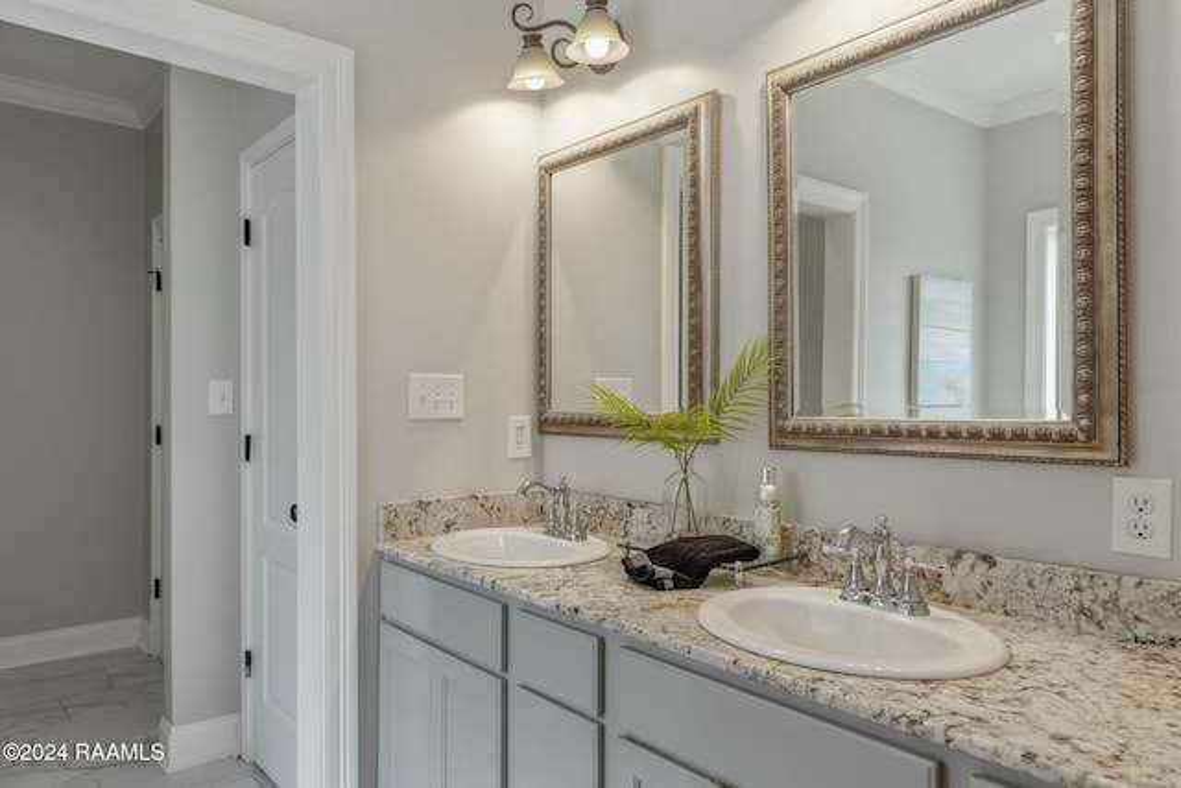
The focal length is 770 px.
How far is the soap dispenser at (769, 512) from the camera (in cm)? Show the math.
Edges: (767, 467), (767, 556)
True size ≈ 19.0 cm
Size in the image = 556 - 467 = 89 px
Distance from the camera = focal length * true size / size in the image = 770 * 19.0 / 89 = 164.4 cm
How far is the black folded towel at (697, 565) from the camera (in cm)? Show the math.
Edges: (623, 569), (760, 553)
True size ≈ 27.6 cm
Size in the image = sqrt((760 - 623)^2 + (569 - 553)^2) = 138 px
Distance from the camera = focal length * true size / size in the image = 770 * 27.6 / 138 = 154.0 cm
